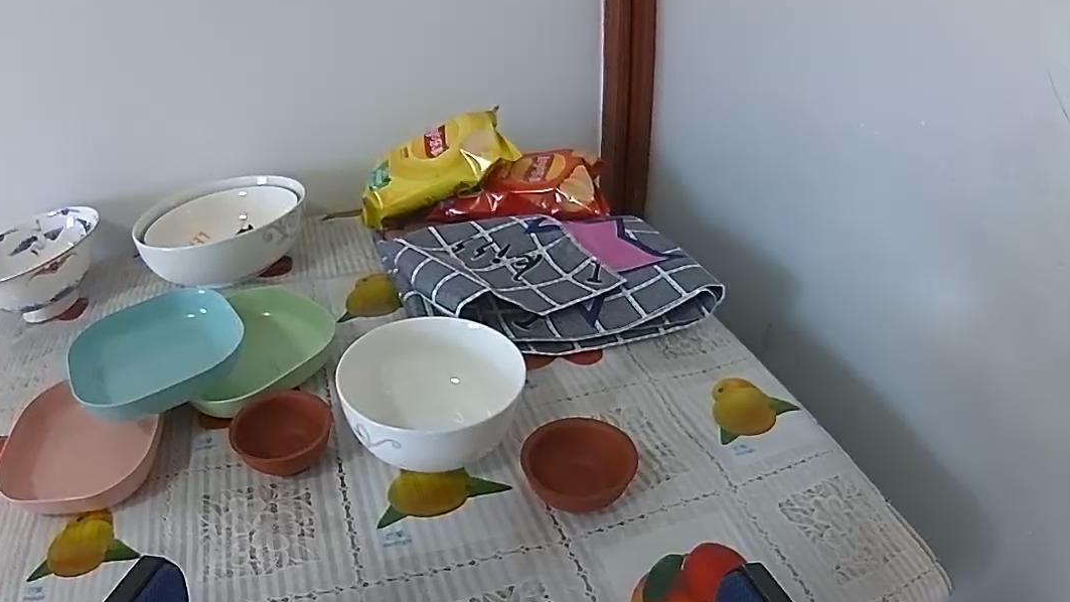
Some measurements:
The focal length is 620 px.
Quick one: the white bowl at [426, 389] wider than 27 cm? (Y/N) N.
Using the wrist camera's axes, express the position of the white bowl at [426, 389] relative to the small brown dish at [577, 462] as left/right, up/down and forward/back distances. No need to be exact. 10 cm left / 5 cm up / 5 cm forward.
